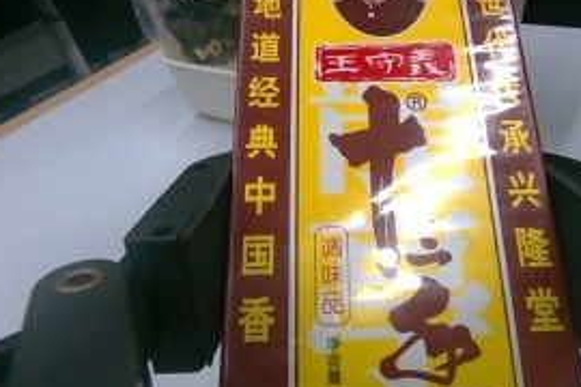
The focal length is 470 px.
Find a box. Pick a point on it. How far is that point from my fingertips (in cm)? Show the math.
Where the fingertips would meet: at (377, 191), depth ≈ 10.8 cm
Box: at (399, 338), depth ≈ 7.0 cm
Forward = object depth - fingertip depth = 7.0 - 10.8 = -3.8 cm
Right of the fingertips ≈ 0.2 cm
Down from the fingertips ≈ 2.4 cm
Straight-line distance = √(forward² + right² + down²) = √((-3.8)² + 0.2² + 2.4²) = 4.5 cm
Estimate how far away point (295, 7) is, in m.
0.09
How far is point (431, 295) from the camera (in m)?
0.07
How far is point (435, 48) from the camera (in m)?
0.09
